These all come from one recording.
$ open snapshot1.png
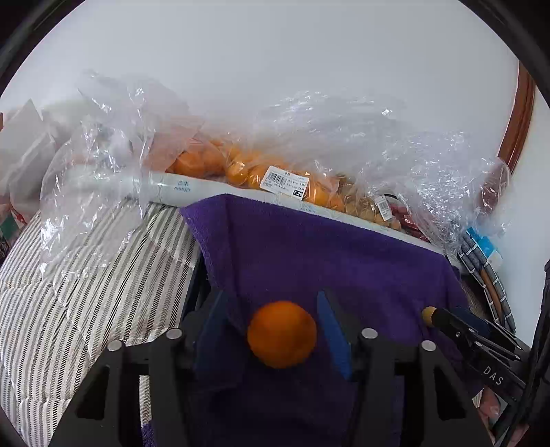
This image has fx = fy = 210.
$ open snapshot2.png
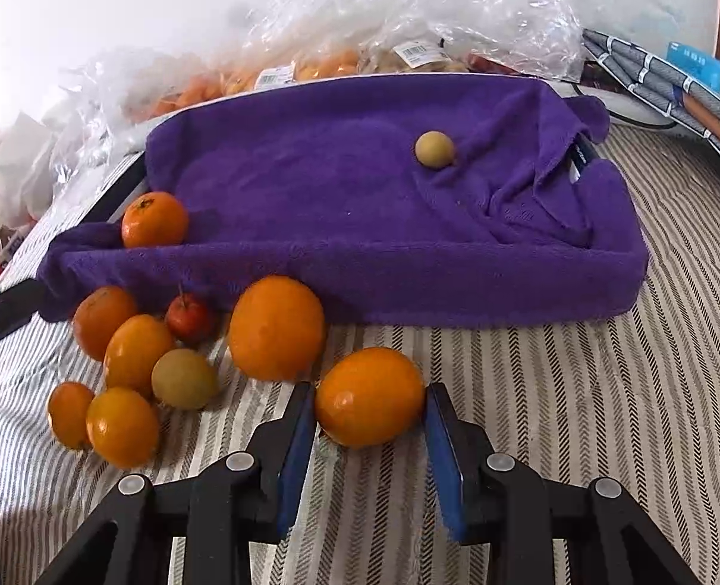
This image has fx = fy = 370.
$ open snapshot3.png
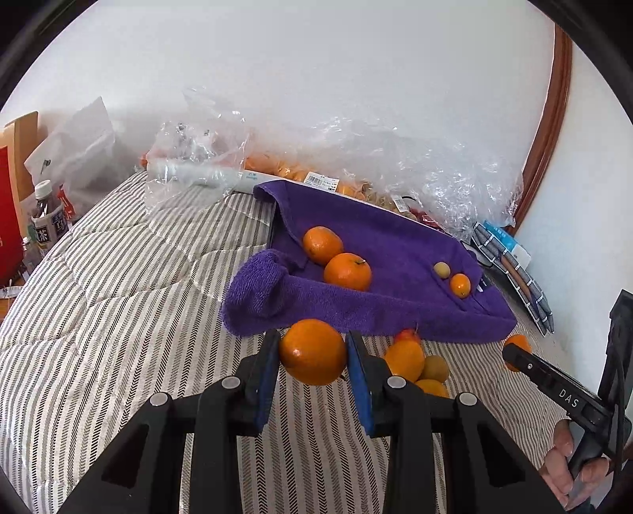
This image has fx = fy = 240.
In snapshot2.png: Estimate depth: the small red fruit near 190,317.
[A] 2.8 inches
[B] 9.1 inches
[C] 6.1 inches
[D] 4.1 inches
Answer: [C] 6.1 inches
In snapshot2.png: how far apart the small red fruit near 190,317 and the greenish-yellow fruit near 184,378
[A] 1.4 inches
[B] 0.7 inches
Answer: [A] 1.4 inches
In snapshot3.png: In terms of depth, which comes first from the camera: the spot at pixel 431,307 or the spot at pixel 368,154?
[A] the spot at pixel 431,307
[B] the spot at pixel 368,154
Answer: [A] the spot at pixel 431,307
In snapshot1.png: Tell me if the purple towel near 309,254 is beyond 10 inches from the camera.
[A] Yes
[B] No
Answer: [B] No
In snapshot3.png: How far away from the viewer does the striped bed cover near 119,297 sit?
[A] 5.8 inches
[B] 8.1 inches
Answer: [A] 5.8 inches
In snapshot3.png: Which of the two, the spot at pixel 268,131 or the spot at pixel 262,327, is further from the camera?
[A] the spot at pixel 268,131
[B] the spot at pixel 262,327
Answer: [A] the spot at pixel 268,131
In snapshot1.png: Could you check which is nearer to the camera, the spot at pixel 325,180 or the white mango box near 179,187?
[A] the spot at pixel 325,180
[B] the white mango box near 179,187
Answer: [B] the white mango box near 179,187
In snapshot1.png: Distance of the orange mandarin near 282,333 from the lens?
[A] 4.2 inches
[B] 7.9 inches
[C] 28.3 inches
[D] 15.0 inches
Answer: [A] 4.2 inches
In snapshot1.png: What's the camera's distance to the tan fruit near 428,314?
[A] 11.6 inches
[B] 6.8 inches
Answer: [B] 6.8 inches
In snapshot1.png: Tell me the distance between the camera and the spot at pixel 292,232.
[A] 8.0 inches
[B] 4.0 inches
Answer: [A] 8.0 inches
